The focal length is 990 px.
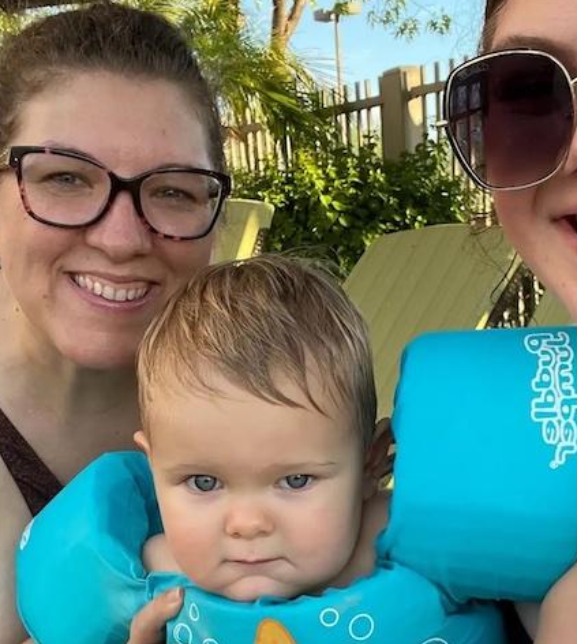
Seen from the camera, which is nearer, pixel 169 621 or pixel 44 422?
pixel 169 621

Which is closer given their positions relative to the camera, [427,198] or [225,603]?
[225,603]

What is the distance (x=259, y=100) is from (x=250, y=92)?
0.58 ft

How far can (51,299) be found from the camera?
187cm

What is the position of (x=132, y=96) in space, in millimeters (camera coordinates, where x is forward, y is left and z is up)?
(1875, 288, 419)

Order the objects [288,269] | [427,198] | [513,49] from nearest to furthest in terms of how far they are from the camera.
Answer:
[513,49] < [288,269] < [427,198]

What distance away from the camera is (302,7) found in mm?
15169

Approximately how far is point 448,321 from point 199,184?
3069mm

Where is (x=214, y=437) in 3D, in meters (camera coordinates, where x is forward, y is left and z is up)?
(1.40, 0.10, -0.16)

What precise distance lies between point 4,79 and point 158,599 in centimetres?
112

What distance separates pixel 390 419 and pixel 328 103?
9128 millimetres

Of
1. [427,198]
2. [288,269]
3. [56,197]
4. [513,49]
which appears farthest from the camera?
[427,198]

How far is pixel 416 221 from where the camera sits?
8.75 metres

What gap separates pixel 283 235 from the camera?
30.5 ft

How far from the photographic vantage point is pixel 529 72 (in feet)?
4.17

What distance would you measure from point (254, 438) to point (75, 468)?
72cm

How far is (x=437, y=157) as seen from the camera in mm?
8766

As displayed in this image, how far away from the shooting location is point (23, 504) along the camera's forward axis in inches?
74.4

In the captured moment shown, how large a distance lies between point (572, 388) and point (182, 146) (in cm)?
91

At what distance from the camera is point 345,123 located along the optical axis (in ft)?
33.2

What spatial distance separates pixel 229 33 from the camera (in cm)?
1045

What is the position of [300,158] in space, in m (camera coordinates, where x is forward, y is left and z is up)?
(9.49, -0.12, 1.55)
